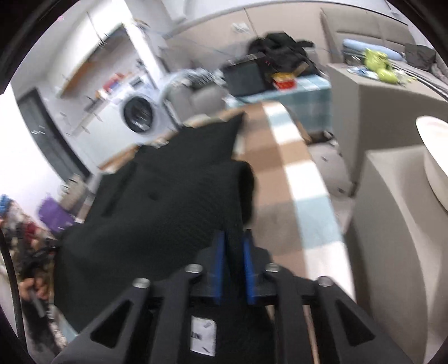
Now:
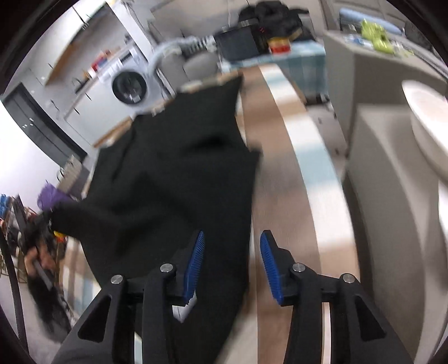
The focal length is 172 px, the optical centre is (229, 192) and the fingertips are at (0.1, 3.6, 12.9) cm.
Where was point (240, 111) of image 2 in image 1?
[239, 150]
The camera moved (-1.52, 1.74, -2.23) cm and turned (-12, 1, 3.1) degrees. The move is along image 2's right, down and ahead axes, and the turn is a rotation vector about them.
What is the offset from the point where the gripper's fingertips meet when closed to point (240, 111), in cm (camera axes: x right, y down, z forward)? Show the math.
Same point in image 1: (239, 150)
Lens distortion: small
Without the rotation = (239, 150) rotated by (12, -1, -3.1) degrees = (233, 109)
Shift in x = 233 - 240 = -7 px, too small to triangulate
Depth ≈ 30.3 cm
Right of the camera ≈ 2.1 cm
Down from the camera ≈ -15.4 cm
From the fingertips = (right, down, depth) - fingertips = (2.1, -15.4, 30.3) - (0.1, 3.6, 12.9) = (2.0, -19.0, 17.4) cm
Between the fingers? no
